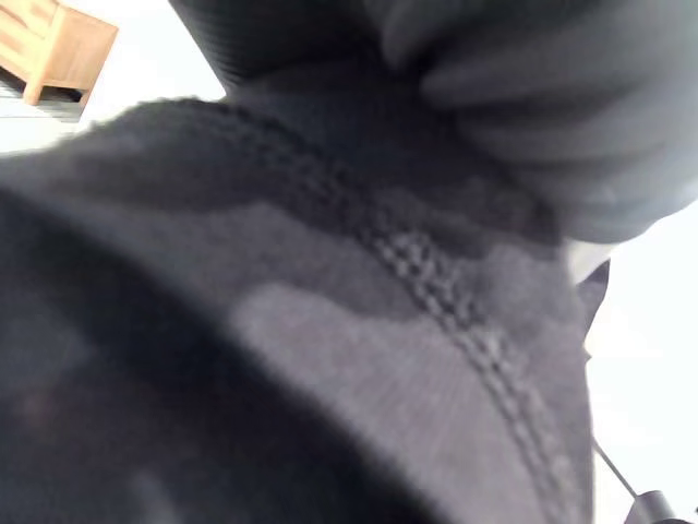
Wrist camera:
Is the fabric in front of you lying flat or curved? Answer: The fabric is curved and bulging rather than lying flat.
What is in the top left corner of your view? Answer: It looks like part of a piece of furniture with a short leg.
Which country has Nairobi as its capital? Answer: Kenya
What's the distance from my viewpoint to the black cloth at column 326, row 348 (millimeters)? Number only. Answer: 55
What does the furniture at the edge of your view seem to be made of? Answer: Light brown wood
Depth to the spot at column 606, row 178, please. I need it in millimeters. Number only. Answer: 67
